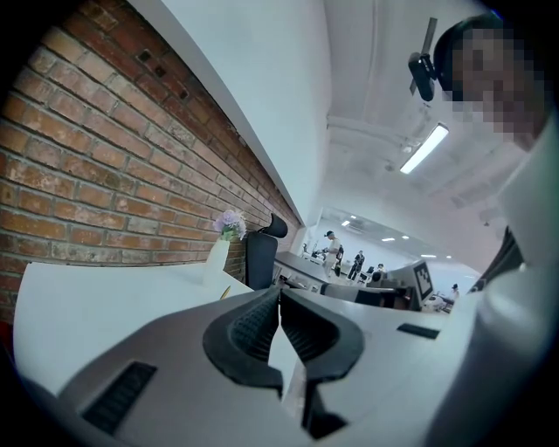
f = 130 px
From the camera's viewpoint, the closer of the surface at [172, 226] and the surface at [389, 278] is the surface at [389, 278].
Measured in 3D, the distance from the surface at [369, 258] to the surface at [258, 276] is 447.1 cm.
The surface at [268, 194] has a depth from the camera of 113.4 cm.
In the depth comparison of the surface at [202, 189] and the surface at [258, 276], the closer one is the surface at [202, 189].
